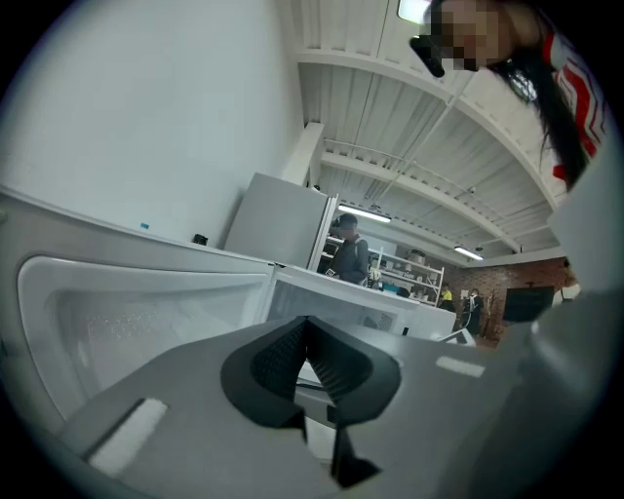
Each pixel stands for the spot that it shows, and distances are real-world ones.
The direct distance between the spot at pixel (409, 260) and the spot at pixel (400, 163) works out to 217 cm.
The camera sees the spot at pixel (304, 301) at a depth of 52 cm.
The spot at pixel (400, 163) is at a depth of 175 cm.
